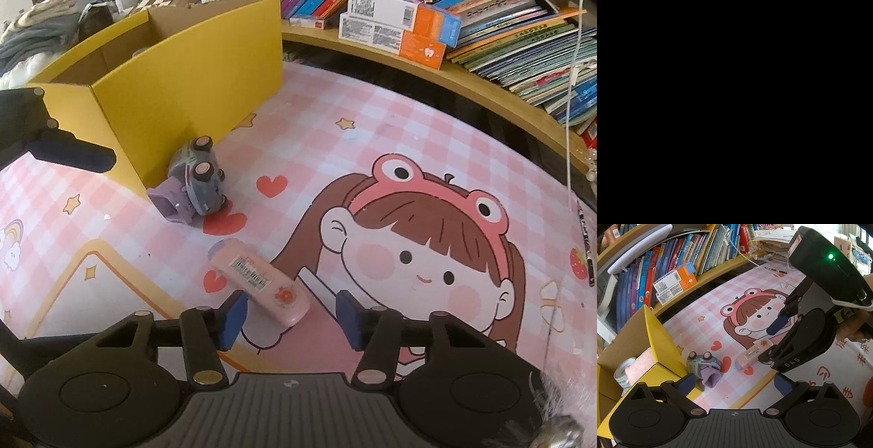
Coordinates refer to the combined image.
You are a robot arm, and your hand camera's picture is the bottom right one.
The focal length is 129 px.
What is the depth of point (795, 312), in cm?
17.3
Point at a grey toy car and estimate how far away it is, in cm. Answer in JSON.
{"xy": [702, 364], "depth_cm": 20.2}
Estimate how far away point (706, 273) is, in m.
0.428
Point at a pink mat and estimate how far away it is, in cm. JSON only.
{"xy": [707, 301], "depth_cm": 37.5}
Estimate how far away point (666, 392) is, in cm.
7.4
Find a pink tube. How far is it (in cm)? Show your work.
Pixel: (754, 352)
Edges: (735, 366), (771, 341)
Size in pixels = sqrt((771 - 735)^2 + (366 - 341)^2) = 44 px
Real size: about 7.6 cm
Depth = focal length * real size / size in pixels = 129 * 7.6 / 44 = 22.3 cm
